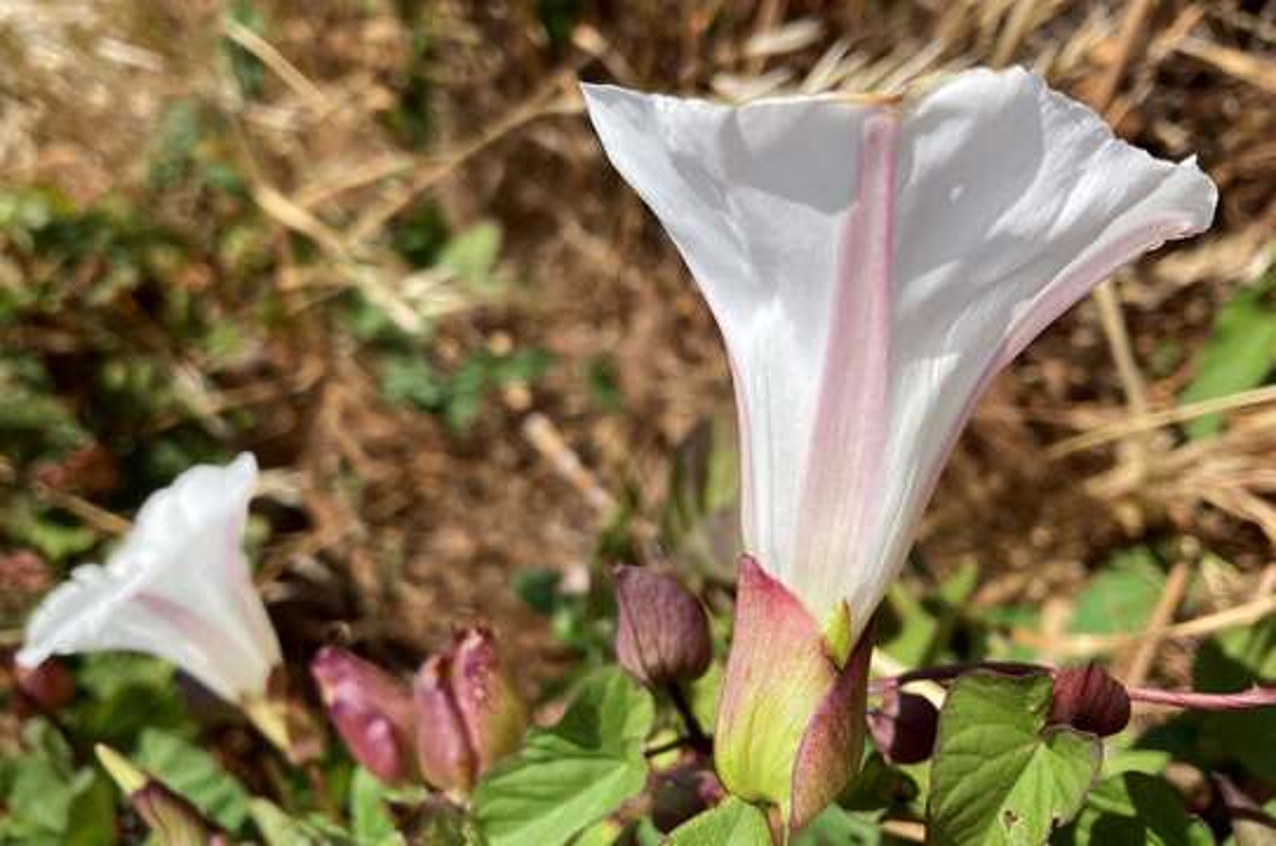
The unopened bud near (466, 713) to the white bindweed flower near (868, 344), how far in metres?

0.070 m

Estimate how far the spot at pixel (912, 41) lies from the spot at pixel (814, 370) in the physical scene. [metres]

0.162 m

Please determine how far apart the spot at pixel (1077, 64) and the spot at pixel (200, 602) are. [metres]

0.153 m

Depth estimate for the white bindweed flower near (868, 344), please. [metres]

0.187 m

What is the depth value of the unopened bud near (466, 713) in metres?

0.232 m

Which of the spot at pixel (814, 370) and the spot at pixel (912, 41) is at the greater distance from the camera?

the spot at pixel (912, 41)

